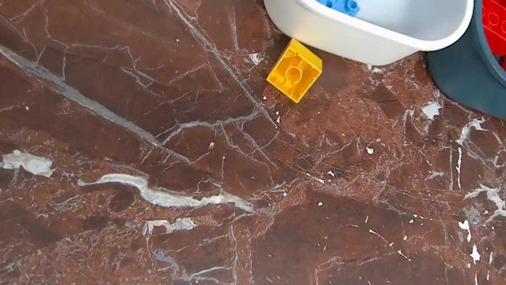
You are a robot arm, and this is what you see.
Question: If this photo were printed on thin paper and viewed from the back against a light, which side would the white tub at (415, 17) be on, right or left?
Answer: left

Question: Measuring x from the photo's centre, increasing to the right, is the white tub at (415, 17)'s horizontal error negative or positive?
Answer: positive

